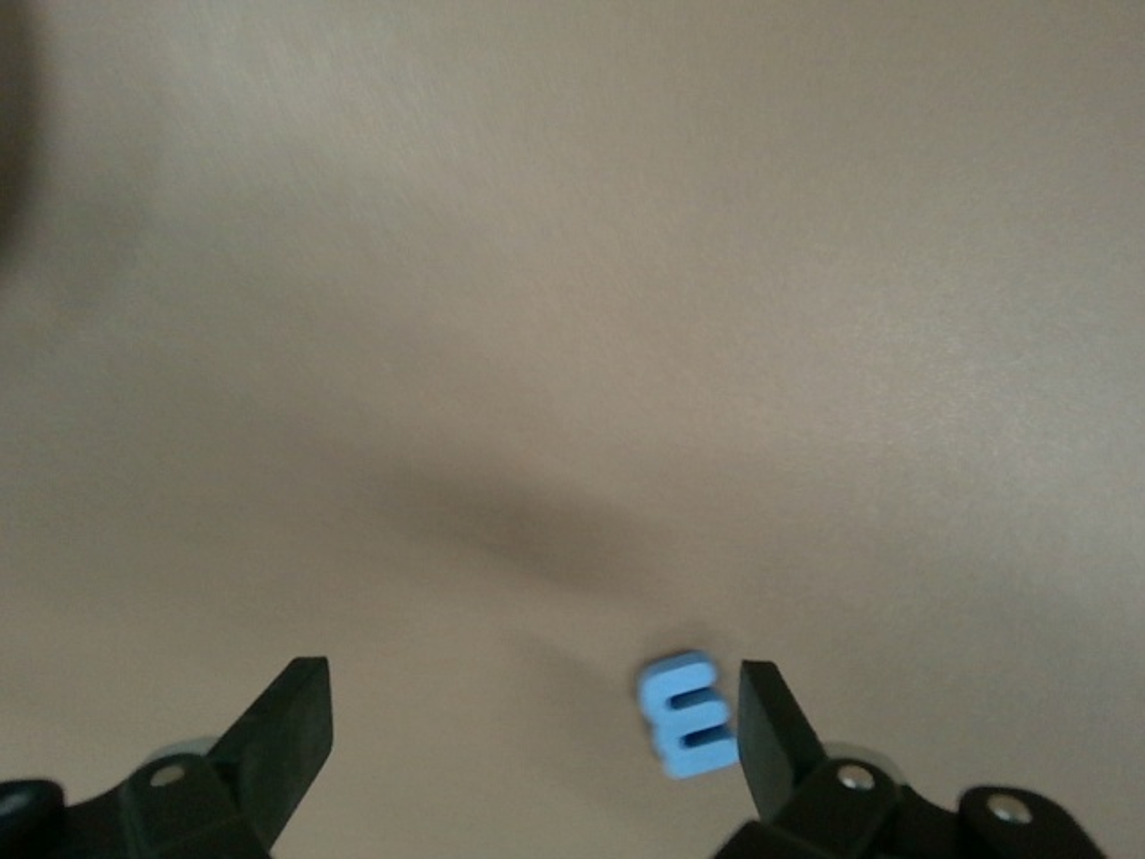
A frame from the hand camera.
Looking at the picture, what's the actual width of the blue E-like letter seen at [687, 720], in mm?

26

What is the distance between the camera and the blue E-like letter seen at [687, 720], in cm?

21.3

